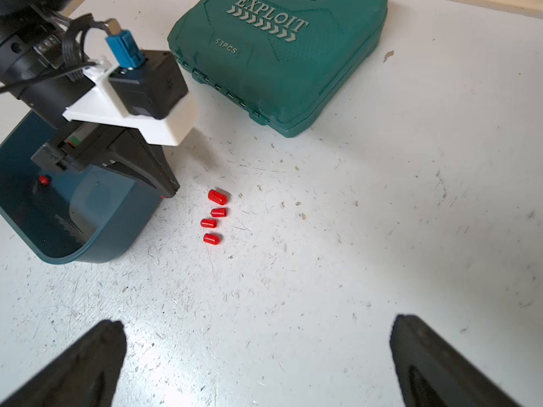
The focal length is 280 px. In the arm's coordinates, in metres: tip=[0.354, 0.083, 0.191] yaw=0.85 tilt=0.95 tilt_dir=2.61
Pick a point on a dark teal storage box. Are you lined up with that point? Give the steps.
Dark teal storage box: at (80, 218)
Going straight down, the gripper lands at: (303, 333)
Error right in the picture: about -0.290 m
Error up in the picture: about 0.124 m
Picture right, in the arm's axes = (cos(yaw), sin(yaw)) = (cos(0.85), sin(0.85)) = (0.660, 0.751)
Picture up, in the arm's axes = (-sin(yaw), cos(yaw)) = (-0.751, 0.660)
Move = error right * picture right + error up * picture up = -0.290 * (0.660, 0.751) + 0.124 * (-0.751, 0.660) = (-0.285, -0.136) m
Target = tip + move = (0.354, 0.083) + (-0.285, -0.136) = (0.069, -0.053) m
Distance to move = sqrt((-0.285)^2 + (-0.136)^2) = 0.316 m
Lined up (within 0.02 m)? 0.316 >= 0.02, so no
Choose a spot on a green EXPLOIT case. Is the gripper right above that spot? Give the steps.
Green EXPLOIT case: at (277, 35)
Going straight down, the gripper lands at: (303, 333)
Error right in the picture: about -0.004 m
Error up in the picture: about 0.299 m
Picture right, in the arm's axes = (cos(yaw), sin(yaw)) = (cos(0.85), sin(0.85)) = (0.660, 0.751)
Picture up, in the arm's axes = (-sin(yaw), cos(yaw)) = (-0.751, 0.660)
Move = error right * picture right + error up * picture up = -0.004 * (0.660, 0.751) + 0.299 * (-0.751, 0.660) = (-0.227, 0.194) m
Target = tip + move = (0.354, 0.083) + (-0.227, 0.194) = (0.127, 0.277) m
Distance to move = sqrt((-0.227)^2 + 0.194^2) = 0.299 m
Lined up (within 0.02 m)? 0.299 >= 0.02, so no
